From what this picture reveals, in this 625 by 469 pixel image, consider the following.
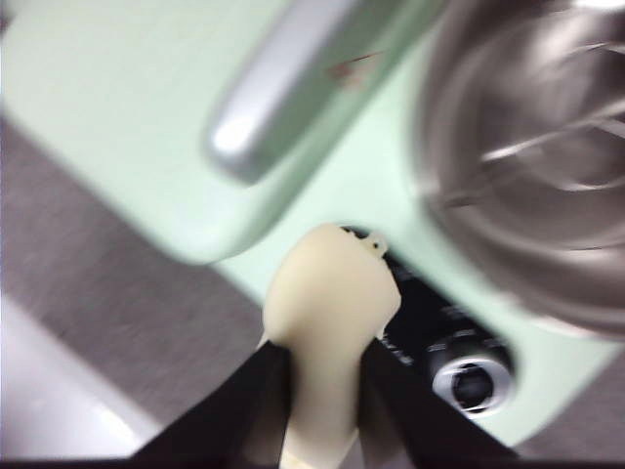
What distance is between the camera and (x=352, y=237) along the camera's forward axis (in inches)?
4.63

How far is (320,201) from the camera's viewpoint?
236mm

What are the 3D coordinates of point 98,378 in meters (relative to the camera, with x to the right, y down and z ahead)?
(-0.167, 0.109, 0.332)

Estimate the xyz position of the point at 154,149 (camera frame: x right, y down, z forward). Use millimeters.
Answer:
(-79, -40, 211)

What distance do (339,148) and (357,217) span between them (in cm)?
3.8

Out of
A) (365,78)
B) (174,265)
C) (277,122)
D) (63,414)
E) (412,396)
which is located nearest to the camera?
(412,396)

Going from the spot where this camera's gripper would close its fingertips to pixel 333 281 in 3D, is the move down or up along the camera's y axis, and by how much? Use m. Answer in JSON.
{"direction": "up", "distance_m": 0.018}

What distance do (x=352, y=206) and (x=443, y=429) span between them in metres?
0.168

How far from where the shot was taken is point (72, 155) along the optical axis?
22.2 cm

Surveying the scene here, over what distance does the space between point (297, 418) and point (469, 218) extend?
5.25 inches

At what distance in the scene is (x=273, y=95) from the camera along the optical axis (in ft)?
0.548

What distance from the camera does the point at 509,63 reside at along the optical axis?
203 millimetres

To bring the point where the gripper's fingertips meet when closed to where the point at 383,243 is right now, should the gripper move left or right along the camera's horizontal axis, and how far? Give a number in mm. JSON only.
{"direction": "right", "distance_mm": 33}

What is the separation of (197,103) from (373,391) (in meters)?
0.160

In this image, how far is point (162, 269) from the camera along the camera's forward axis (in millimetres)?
315

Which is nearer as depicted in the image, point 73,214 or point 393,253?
point 393,253

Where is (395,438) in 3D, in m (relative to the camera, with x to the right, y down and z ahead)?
(0.013, 0.035, 0.076)

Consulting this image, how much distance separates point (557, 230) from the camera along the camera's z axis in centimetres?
20.9

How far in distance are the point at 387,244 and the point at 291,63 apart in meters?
0.109

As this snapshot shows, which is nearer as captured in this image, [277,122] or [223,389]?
[223,389]

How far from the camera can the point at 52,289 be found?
33.0 cm

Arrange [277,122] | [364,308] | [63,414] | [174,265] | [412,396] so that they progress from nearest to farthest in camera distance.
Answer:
1. [412,396]
2. [364,308]
3. [277,122]
4. [174,265]
5. [63,414]

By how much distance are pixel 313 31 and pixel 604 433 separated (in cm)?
30.1

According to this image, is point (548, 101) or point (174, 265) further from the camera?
point (174, 265)

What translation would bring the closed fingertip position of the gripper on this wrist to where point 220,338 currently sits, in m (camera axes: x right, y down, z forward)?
(-0.072, 0.046, 0.191)

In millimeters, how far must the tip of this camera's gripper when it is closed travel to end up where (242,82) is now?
100

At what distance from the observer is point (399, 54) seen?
0.215 m
